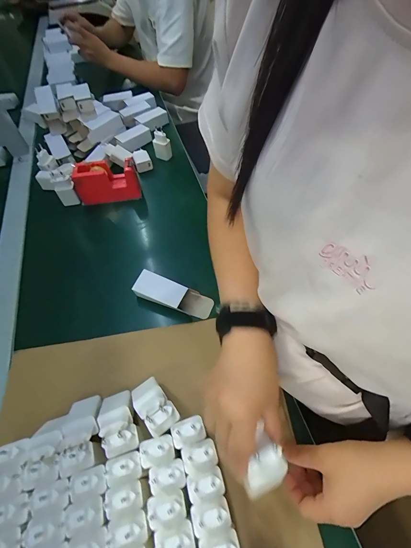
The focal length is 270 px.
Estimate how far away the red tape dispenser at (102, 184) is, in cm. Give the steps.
Edges: (73, 185), (138, 179)
True span ≈ 14.7 cm
Apparent span = sqrt((138 - 73)^2 + (185 - 179)^2) = 65 px
Distance = focal length * true span / apparent span = 270 * 14.7 / 65 = 61.1 cm
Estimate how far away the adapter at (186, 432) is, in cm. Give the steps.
Edges: (172, 438), (204, 425)
True span ≈ 4.0 cm
Apparent span = sqrt((204 - 172)^2 + (438 - 425)^2) = 35 px
Distance = focal length * true span / apparent span = 270 * 4.0 / 35 = 30.9 cm
